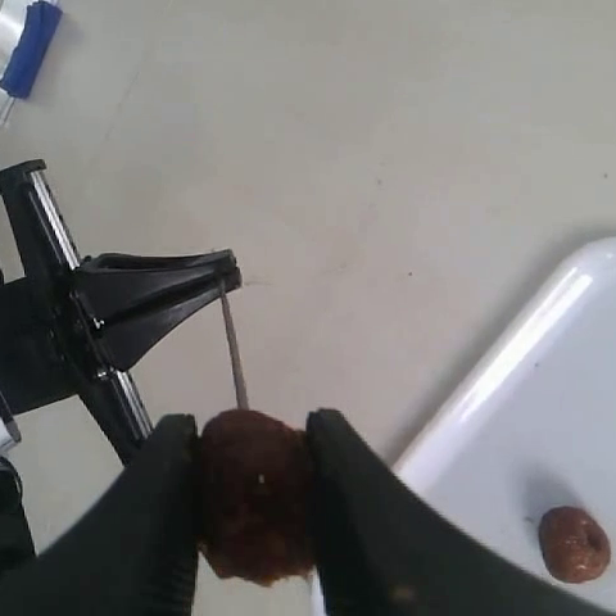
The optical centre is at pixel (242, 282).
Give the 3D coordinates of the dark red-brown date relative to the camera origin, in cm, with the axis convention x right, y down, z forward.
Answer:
0.2, 3.4, 10.2
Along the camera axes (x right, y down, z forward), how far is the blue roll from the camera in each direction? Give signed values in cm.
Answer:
-34.2, -41.3, 104.5
